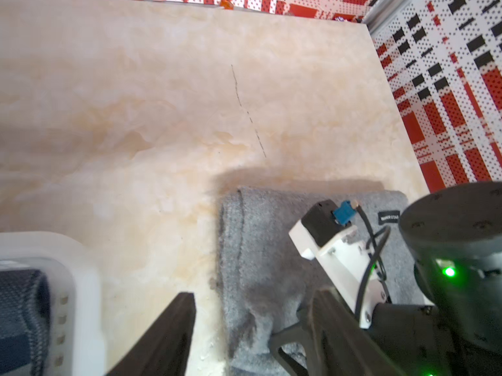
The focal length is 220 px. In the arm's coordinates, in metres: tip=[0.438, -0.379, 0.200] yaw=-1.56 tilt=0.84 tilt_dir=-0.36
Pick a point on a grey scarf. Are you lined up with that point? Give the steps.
Grey scarf: at (258, 249)
Going straight down, the gripper lands at: (192, 270)
Error right in the picture: about 0.070 m
Error up in the picture: about 0.021 m
Picture right, in the arm's axes = (cos(yaw), sin(yaw)) = (cos(-1.56), sin(-1.56)) = (0.011, -1.000)
Picture up, in the arm's axes = (-sin(yaw), cos(yaw)) = (1.000, 0.011)
Move = error right * picture right + error up * picture up = 0.070 * (0.011, -1.000) + 0.021 * (1.000, 0.011) = (0.022, -0.070) m
New position = tip + move = (0.438, -0.379) + (0.022, -0.070) = (0.460, -0.449) m
Distance to move = sqrt(0.022^2 + (-0.070)^2) = 0.073 m
Lined up (within 0.02 m)? 0.073 >= 0.02, so no
